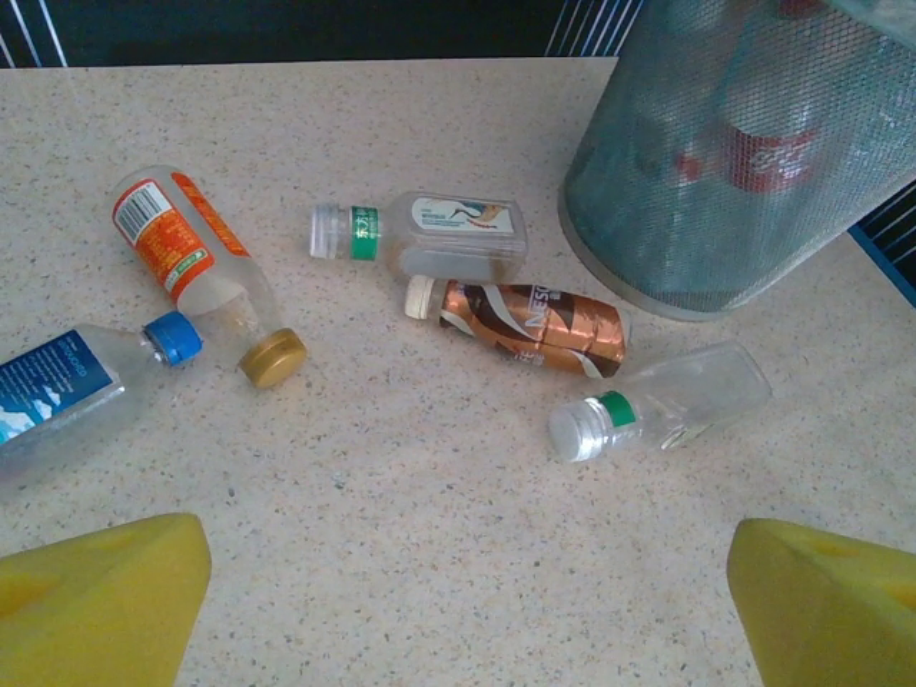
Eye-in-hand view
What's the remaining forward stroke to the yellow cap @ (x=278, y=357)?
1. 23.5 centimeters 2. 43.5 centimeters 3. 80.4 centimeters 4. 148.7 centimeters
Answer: 1
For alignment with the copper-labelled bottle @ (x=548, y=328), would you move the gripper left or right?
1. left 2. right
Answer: 2
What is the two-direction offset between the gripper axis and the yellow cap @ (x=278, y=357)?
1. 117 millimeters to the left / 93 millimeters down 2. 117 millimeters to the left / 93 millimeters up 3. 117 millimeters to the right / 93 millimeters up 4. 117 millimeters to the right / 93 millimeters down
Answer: 1
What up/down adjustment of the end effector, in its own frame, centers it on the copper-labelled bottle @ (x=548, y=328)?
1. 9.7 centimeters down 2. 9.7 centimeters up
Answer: 1
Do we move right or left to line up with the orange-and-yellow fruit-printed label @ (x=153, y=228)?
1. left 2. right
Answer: 1
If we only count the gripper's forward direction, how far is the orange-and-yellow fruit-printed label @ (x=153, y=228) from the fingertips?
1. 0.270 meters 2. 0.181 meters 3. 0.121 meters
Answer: 1
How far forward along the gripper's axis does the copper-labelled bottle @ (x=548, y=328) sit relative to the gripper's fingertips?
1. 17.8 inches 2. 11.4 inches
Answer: 2
